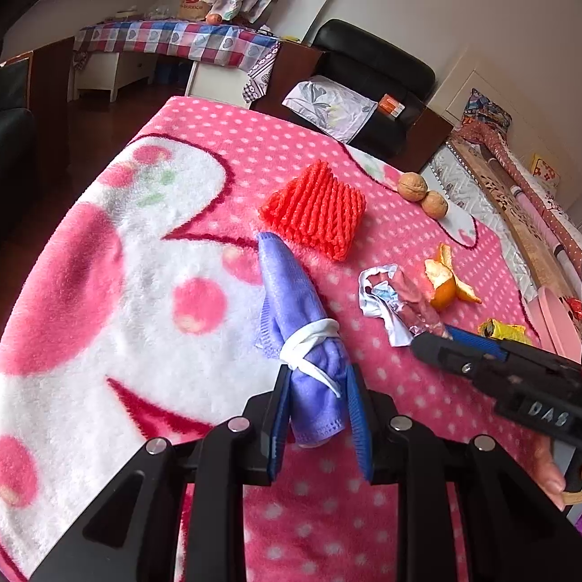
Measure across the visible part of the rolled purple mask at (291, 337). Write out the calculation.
True size ≈ 4.0 cm
Edge pixels: (262, 350), (336, 320)
Apparent size = sqrt((336 - 262)^2 + (350 - 320)^2) = 80 px
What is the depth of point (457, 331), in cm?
18.1
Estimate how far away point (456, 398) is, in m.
0.18
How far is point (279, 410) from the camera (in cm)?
8.9
